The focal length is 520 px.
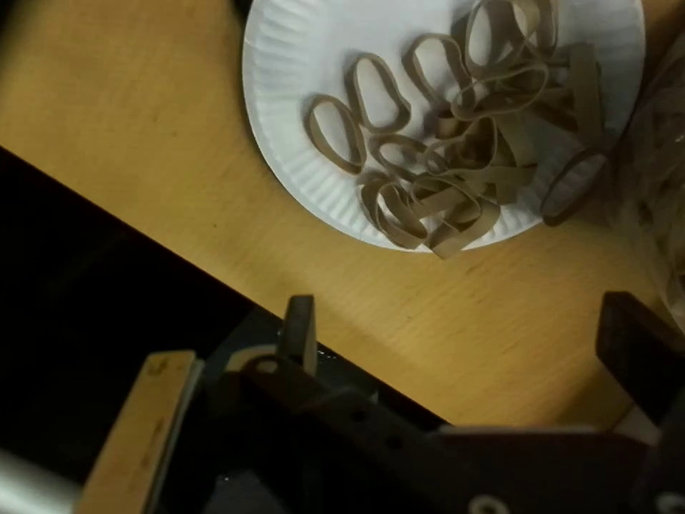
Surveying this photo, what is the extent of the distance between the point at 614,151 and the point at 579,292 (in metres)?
0.115

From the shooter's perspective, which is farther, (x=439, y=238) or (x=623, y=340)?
(x=439, y=238)

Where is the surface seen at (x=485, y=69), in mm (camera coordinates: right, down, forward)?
(84, -110, 305)

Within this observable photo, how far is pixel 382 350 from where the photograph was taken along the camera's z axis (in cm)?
45.1

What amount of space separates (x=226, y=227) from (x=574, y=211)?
25.0 cm

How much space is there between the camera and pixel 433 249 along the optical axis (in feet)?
1.210

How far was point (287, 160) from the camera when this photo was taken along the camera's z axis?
35.0 centimetres

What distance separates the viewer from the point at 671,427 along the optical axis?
0.085 m

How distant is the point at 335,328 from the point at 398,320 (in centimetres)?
5.4

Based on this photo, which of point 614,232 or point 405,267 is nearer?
point 614,232

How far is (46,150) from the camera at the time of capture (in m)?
0.382

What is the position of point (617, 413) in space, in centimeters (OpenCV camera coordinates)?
(24.4, 13.9, 45.4)

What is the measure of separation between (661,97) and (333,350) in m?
0.308

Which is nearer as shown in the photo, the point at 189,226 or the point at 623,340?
the point at 623,340

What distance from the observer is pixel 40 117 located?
1.207 ft

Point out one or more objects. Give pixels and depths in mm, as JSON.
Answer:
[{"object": "paper plate", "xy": [283, 121], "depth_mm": 336}, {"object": "bench", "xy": [180, 163], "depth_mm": 373}]

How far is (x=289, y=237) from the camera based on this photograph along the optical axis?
397 millimetres

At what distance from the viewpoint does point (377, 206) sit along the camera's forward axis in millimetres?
360
